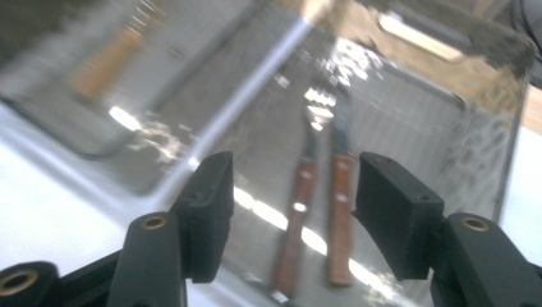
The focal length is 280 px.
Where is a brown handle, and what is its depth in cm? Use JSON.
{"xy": [339, 242], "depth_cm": 20.8}
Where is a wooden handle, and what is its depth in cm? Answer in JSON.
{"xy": [96, 74], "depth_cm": 25.0}
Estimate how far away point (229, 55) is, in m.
0.21
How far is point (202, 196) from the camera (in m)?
0.07
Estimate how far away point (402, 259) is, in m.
0.07
